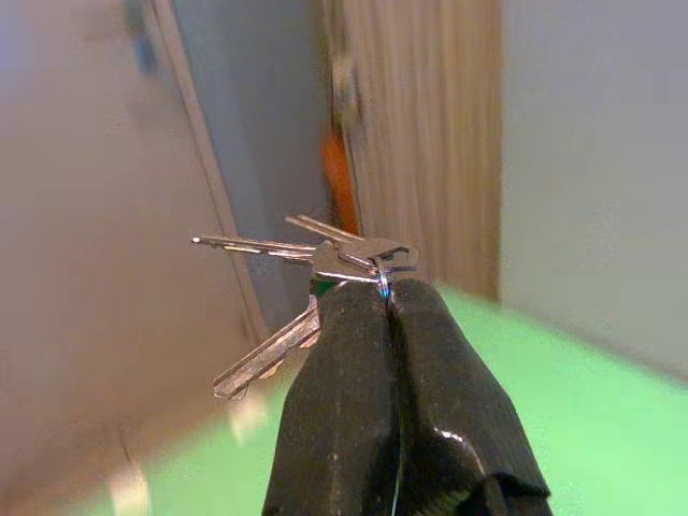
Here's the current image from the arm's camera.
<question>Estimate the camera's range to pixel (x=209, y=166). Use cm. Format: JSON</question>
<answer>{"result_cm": 95.4}</answer>
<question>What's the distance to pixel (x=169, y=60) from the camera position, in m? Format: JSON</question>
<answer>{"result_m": 0.864}</answer>
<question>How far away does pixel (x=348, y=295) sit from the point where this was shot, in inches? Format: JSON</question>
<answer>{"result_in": 3.2}</answer>
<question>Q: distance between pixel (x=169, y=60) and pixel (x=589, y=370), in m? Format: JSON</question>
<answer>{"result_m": 0.895}</answer>
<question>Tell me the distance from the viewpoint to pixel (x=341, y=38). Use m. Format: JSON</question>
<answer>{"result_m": 0.839}</answer>
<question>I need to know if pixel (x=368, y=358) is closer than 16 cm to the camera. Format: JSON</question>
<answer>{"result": true}</answer>
